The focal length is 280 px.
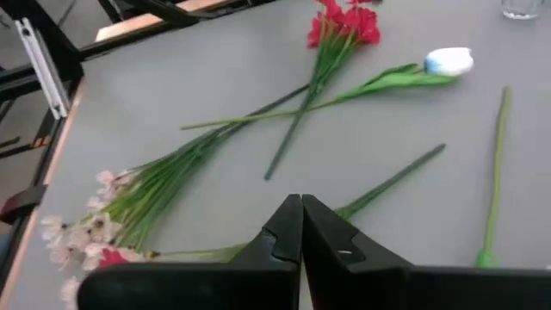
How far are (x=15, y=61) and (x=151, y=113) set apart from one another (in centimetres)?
328.0

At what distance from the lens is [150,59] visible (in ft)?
1.49

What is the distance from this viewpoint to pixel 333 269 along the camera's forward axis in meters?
0.07

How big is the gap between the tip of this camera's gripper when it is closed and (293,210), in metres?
0.02

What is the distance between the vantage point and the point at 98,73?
18.34 inches

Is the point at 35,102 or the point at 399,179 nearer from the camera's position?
the point at 399,179

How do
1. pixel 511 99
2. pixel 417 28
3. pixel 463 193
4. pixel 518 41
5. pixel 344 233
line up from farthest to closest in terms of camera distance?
pixel 417 28 > pixel 518 41 > pixel 511 99 > pixel 463 193 > pixel 344 233

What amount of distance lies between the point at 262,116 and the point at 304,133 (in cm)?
5.7

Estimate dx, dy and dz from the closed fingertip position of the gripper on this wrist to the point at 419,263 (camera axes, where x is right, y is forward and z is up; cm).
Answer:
(9.5, 9.5, -6.1)

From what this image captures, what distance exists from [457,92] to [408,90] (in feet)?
0.16

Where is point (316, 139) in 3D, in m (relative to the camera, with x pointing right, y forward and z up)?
(0.042, 0.297, 0.018)

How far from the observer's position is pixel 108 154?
0.34 meters

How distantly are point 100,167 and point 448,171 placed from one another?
1.234 feet

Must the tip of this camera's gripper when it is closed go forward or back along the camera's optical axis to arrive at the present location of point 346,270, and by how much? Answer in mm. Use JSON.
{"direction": "back", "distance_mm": 51}

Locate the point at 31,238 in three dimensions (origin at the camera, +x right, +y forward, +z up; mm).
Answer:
(-258, 290, -87)

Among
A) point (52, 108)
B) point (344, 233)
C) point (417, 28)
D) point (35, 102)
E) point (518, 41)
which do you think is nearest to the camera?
point (344, 233)

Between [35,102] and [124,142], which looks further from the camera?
[35,102]

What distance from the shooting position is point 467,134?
0.26 m

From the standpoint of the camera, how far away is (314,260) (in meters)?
0.08

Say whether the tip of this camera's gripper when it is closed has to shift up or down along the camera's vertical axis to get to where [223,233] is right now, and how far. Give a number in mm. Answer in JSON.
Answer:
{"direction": "down", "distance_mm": 51}

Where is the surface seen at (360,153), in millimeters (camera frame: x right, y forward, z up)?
(82, 274, 3)

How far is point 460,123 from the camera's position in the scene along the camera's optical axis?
0.896ft

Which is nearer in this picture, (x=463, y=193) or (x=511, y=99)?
(x=463, y=193)

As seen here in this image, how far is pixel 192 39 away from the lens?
466mm

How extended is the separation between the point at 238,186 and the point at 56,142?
0.30m

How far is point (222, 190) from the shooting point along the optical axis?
0.28 m

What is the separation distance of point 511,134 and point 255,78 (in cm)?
28.7
